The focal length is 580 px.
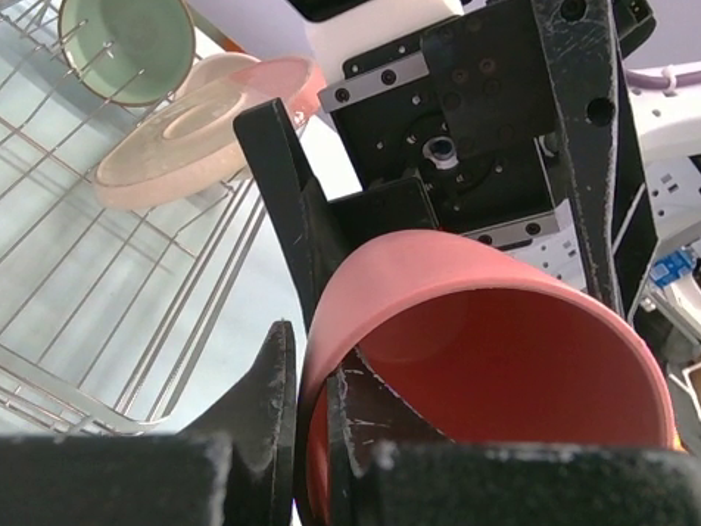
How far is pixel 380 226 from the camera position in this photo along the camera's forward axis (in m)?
0.253

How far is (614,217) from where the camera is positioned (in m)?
0.208

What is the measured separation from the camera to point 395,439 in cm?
7.7

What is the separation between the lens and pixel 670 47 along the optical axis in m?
0.751

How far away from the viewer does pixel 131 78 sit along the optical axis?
52.2cm

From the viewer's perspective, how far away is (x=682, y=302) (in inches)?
54.20

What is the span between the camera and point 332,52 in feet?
0.769

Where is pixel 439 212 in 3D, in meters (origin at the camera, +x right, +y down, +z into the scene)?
(0.039, -0.022, 0.258)

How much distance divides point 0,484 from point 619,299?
18.8 centimetres

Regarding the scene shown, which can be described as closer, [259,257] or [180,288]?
[180,288]

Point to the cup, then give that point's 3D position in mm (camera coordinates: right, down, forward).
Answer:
(492, 351), at (45, 28, 184)

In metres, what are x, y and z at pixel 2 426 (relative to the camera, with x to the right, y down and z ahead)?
(-0.218, 0.102, 0.346)

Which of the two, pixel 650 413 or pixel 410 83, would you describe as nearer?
pixel 650 413

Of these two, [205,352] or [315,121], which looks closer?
[205,352]

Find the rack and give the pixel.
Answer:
[65,277]

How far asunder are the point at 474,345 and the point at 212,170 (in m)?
0.245

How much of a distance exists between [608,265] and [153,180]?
29.6 cm

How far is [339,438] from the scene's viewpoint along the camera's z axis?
2.99 inches
